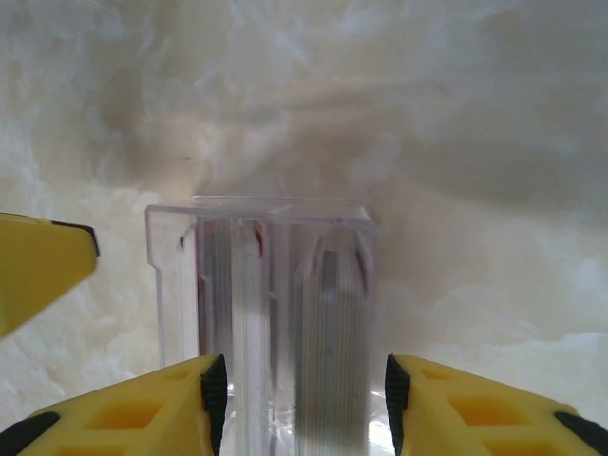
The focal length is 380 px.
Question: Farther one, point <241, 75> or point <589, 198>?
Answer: I think point <241, 75>.

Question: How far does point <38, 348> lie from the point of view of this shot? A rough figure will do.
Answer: Around 11 in.

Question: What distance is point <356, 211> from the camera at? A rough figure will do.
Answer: Its depth is about 6 in.

